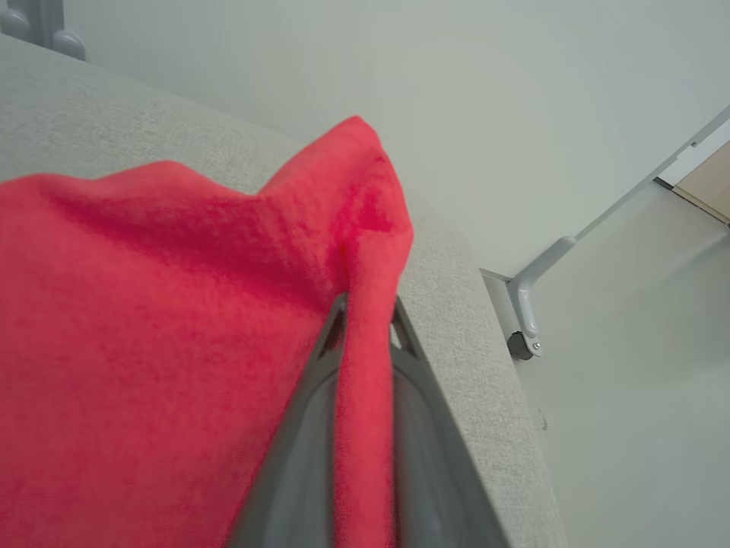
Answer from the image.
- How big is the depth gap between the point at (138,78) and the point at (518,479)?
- Roughly 310 millimetres.
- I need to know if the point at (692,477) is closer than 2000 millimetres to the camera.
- Yes.
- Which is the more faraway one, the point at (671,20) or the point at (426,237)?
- The point at (671,20).
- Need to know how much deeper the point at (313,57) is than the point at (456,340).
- Roughly 258 millimetres.
